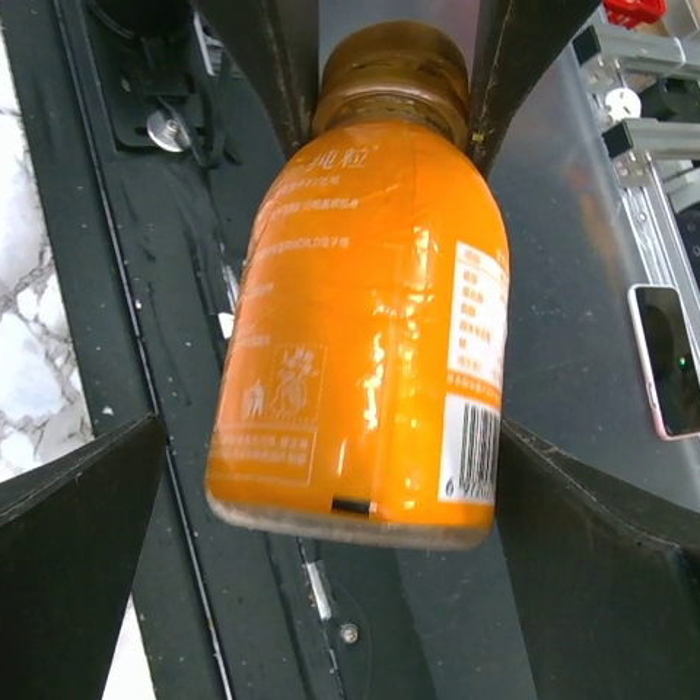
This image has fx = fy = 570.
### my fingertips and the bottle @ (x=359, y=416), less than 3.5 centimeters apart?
No.

